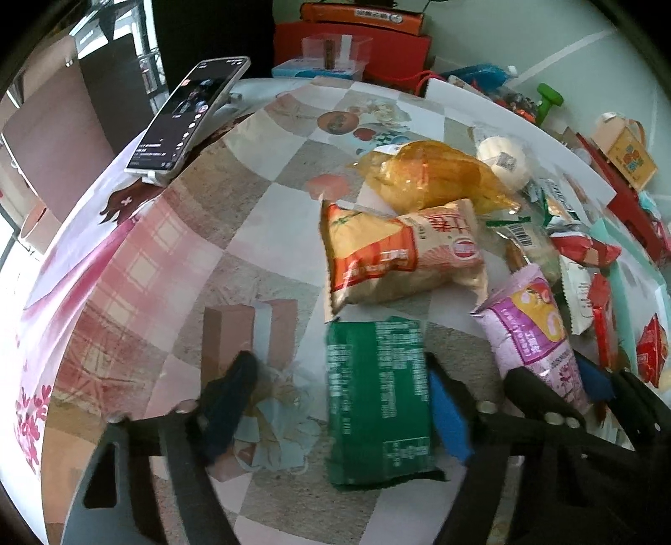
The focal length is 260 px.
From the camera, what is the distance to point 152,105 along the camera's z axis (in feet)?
1.504

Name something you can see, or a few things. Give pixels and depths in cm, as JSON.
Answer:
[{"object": "green pack", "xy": [378, 403], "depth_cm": 9.1}]

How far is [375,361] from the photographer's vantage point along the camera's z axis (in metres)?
0.099

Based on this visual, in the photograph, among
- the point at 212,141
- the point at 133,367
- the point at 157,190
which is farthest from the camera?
the point at 212,141

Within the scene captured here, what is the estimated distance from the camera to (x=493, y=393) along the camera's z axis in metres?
0.118

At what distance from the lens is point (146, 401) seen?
9.3 centimetres

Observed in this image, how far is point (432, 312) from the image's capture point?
13.8 centimetres

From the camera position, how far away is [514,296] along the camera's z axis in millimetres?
113

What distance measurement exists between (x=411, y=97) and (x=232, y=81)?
221 mm

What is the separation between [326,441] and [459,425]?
0.064 metres

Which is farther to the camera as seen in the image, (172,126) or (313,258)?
(172,126)

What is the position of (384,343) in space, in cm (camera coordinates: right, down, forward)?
(2.0, 2.2, 10.2)

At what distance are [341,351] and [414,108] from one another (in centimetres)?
29.5

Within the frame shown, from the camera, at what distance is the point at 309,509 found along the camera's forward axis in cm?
9.0

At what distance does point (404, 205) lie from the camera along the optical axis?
13.5 centimetres

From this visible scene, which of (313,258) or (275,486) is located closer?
(275,486)

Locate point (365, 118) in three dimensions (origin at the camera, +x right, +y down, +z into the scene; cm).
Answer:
(3.2, -17.6, 22.5)

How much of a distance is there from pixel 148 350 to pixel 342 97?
308 mm
